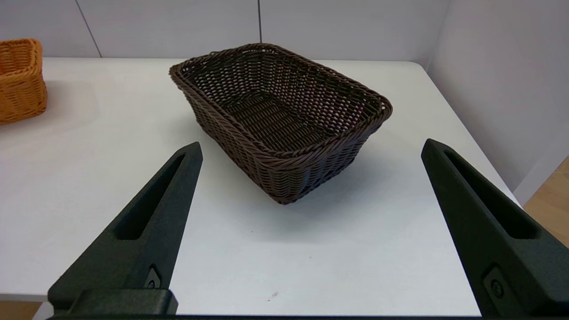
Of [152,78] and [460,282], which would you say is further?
[152,78]

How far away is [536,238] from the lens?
2.90 inches

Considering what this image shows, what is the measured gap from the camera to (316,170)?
0.306 m

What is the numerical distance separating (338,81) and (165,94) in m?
0.342

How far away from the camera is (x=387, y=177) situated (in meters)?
0.370

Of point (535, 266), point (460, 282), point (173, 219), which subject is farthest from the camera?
point (460, 282)

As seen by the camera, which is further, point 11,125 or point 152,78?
point 152,78

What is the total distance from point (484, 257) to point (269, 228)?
249mm

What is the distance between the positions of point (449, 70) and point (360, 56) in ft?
0.609

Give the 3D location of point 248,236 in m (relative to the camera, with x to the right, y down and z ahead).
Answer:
(-0.039, 0.079, 0.306)

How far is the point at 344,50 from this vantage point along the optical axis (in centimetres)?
64.4

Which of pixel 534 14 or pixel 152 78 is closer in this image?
pixel 534 14

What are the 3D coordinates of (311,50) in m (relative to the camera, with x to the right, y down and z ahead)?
(0.061, -0.253, 0.648)

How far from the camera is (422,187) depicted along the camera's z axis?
13.97 inches

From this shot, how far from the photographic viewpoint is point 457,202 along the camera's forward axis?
0.093 metres

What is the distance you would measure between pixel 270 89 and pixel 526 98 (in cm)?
36.9

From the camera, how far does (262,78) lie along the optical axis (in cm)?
50.5

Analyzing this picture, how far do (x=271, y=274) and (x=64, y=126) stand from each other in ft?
1.423

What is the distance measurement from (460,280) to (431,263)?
2.6 cm

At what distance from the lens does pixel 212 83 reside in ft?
1.492

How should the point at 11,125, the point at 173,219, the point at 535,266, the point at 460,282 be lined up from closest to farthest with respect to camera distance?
the point at 535,266
the point at 173,219
the point at 460,282
the point at 11,125

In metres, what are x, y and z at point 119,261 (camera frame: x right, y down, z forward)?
(-0.040, 0.024, 0.068)

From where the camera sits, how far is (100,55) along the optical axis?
69.0 centimetres
